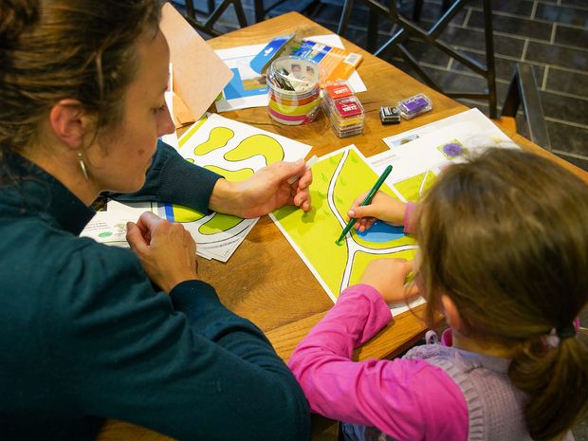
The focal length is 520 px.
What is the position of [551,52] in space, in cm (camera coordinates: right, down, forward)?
(147, -96, 297)

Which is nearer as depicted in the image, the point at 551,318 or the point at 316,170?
the point at 551,318

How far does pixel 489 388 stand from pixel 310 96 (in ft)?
2.44

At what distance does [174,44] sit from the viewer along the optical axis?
50.4 inches

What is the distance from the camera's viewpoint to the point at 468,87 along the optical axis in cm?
277

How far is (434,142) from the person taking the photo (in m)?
1.22

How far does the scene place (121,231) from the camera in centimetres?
104

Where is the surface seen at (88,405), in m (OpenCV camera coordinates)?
(-0.26, 0.23, 0.65)

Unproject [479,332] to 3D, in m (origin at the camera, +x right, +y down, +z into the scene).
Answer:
(0.27, 0.16, 0.76)

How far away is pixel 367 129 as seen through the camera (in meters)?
1.25

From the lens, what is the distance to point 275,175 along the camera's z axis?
1062 mm

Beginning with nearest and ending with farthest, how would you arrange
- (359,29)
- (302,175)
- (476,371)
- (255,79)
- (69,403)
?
(69,403) < (476,371) < (302,175) < (255,79) < (359,29)

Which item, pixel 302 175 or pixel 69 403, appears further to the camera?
pixel 302 175

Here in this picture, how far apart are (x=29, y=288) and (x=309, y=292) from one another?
0.49 metres

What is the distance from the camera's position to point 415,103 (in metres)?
1.28

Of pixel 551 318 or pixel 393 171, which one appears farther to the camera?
pixel 393 171

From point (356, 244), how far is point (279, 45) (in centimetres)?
70

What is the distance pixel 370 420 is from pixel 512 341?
0.24 meters

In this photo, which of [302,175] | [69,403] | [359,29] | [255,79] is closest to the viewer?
[69,403]

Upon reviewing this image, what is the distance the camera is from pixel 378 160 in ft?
3.88

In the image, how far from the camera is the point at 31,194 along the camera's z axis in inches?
27.1

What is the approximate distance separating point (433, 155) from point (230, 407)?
0.76 meters

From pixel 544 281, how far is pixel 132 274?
0.53m
